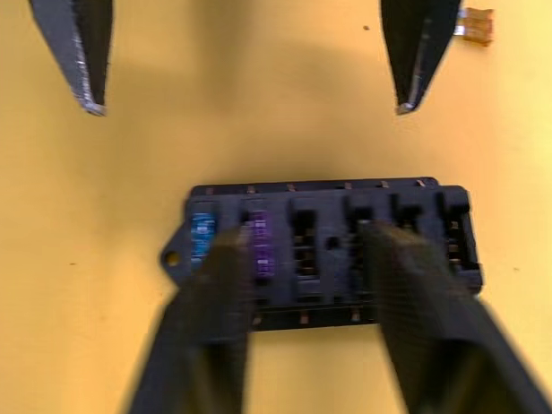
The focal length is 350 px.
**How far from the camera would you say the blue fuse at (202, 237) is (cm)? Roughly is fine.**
Somewhere near 10 centimeters.

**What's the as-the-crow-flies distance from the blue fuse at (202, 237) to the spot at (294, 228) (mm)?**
They're about 27 millimeters apart.

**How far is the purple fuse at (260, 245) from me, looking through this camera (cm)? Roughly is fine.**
That's 10 centimeters.

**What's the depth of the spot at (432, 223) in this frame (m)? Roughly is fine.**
It's 0.11 meters away.

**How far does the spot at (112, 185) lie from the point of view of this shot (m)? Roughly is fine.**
It's about 0.12 meters away.

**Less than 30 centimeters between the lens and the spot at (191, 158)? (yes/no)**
yes

